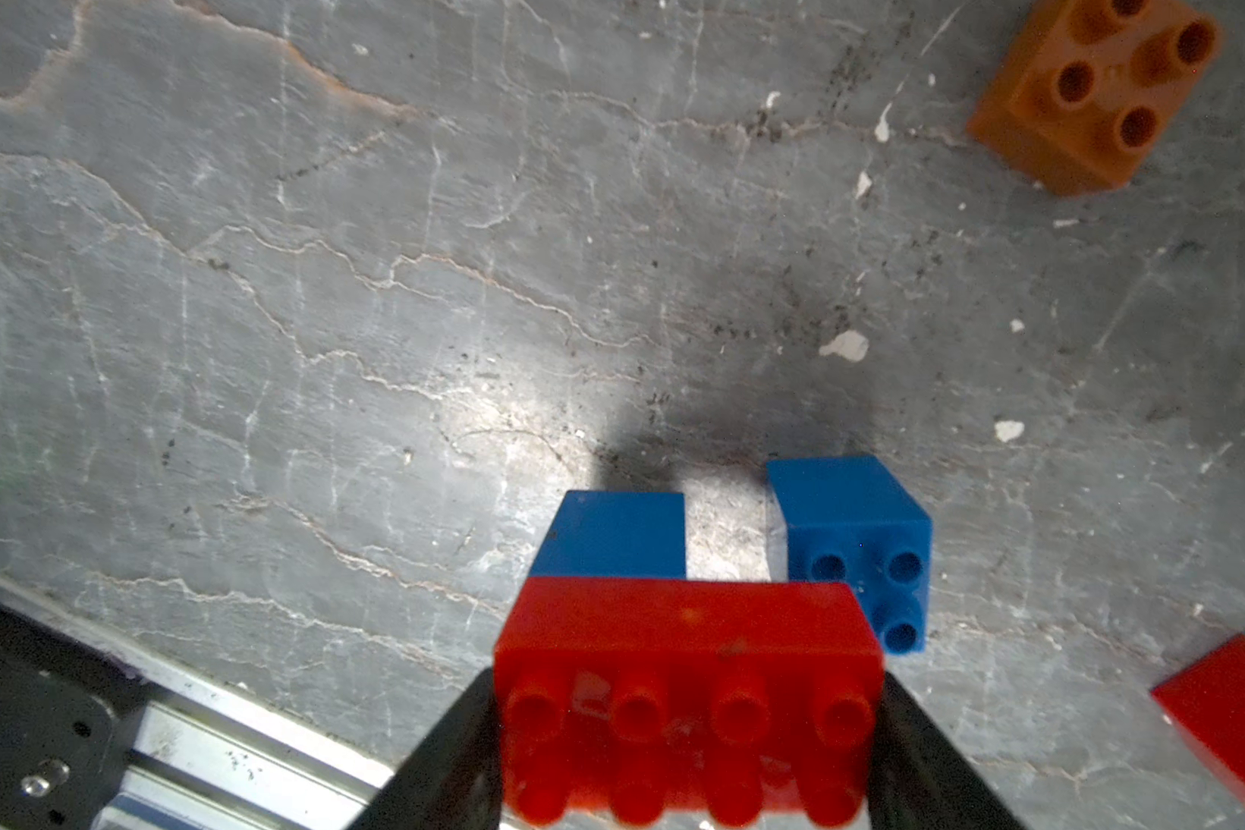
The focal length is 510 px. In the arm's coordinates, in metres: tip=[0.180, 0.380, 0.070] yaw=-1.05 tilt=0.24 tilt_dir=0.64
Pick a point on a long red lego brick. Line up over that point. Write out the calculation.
Long red lego brick: at (687, 657)
Where the gripper would land: (694, 693)
Error right in the picture ≈ -0.001 m
Error up in the picture ≈ 0.016 m
Picture right, in the arm's axes = (cos(yaw), sin(yaw)) = (cos(-1.05), sin(-1.05)) = (0.498, -0.867)
Picture up, in the arm's axes = (-sin(yaw), cos(yaw)) = (0.867, 0.498)
Move = error right × picture right + error up × picture up = -0.001 × (0.498, -0.867) + 0.016 × (0.867, 0.498) = (0.013, 0.009) m
Goal = tip + move = (0.180, 0.380) + (0.013, 0.009) = (0.193, 0.389) m
Distance to move = √(0.013² + 0.009²) = 0.016 m
Lined up before moving (within 0.02 m)? 0.016 < 0.02, so yes
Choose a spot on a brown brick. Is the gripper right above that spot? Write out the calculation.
Brown brick: at (1093, 72)
Where the gripper would land: (694, 693)
Error right in the picture ≈ 0.078 m
Error up in the picture ≈ 0.108 m
Picture right, in the arm's axes = (cos(yaw), sin(yaw)) = (cos(-1.05), sin(-1.05)) = (0.498, -0.867)
Picture up, in the arm's axes = (-sin(yaw), cos(yaw)) = (0.867, 0.498)
Move = error right × picture right + error up × picture up = 0.078 × (0.498, -0.867) + 0.108 × (0.867, 0.498) = (0.132, -0.014) m
Goal = tip + move = (0.180, 0.380) + (0.132, -0.014) = (0.312, 0.366) m
Distance to move = √(0.132² + (-0.014)²) = 0.133 m
Lined up (within 0.02 m)? 0.133 ≥ 0.02, so no
